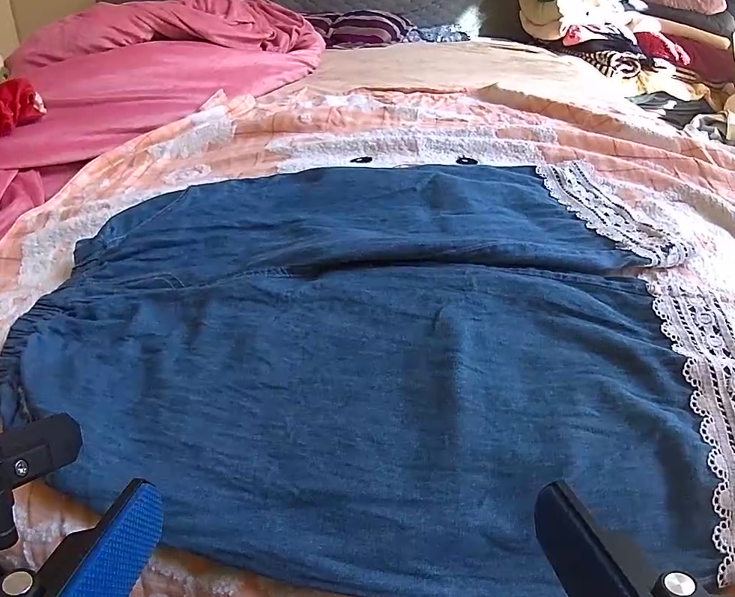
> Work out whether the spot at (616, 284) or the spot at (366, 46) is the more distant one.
The spot at (366, 46) lies farther out.
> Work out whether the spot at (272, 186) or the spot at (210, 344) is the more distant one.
The spot at (272, 186) lies farther out.
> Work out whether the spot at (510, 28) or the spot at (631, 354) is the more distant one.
The spot at (510, 28) lies farther out.
